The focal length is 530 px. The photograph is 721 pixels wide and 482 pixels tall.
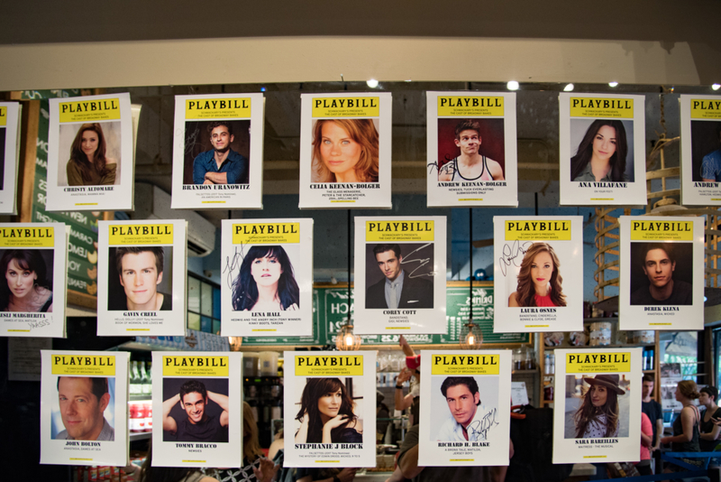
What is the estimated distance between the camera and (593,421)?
1578 mm

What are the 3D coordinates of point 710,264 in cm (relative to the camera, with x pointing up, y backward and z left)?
(-7, -159, -104)

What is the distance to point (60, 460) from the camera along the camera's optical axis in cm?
164

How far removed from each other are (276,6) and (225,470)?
1.47 meters

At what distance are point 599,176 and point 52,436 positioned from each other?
1.84 meters

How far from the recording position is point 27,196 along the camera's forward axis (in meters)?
1.70

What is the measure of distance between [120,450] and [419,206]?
1167 mm

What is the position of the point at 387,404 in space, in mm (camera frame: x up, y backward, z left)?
(-507, -1656, -85)

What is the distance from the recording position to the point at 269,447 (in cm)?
161

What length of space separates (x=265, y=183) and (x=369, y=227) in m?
0.34

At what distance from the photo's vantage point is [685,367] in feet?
5.08

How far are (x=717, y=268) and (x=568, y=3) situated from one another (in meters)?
0.96

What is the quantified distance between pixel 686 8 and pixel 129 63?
1.85 m

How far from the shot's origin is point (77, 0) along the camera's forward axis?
5.88 feet

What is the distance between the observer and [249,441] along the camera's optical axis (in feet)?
5.25

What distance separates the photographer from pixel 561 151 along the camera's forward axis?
1613 millimetres

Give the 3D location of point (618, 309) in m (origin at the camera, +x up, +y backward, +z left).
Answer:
(-0.20, -1.57, -0.76)

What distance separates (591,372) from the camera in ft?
5.20
